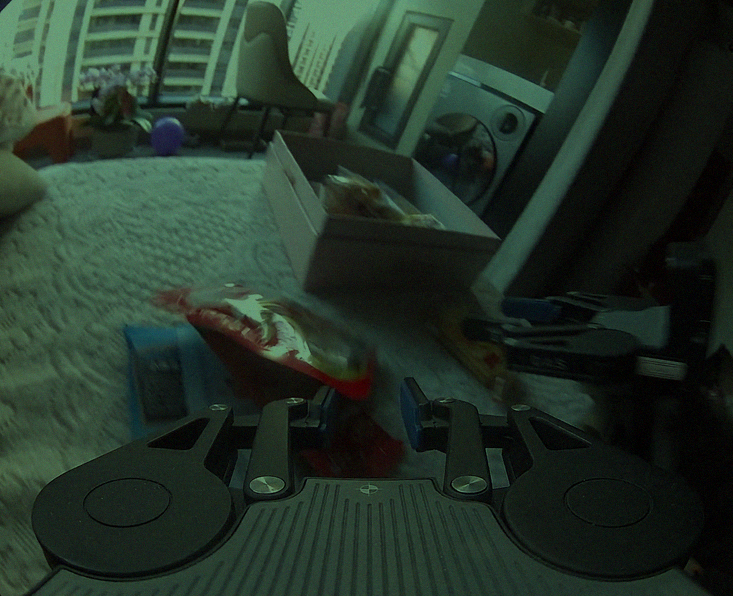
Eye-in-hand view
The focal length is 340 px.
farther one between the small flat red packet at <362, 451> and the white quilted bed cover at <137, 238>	the white quilted bed cover
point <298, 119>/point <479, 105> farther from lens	point <298, 119>
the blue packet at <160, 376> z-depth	6 inches
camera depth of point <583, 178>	33 inches
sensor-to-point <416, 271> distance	12 inches
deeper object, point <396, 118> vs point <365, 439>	point <396, 118>
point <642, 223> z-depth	47 inches
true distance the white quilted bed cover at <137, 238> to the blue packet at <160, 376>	6 inches
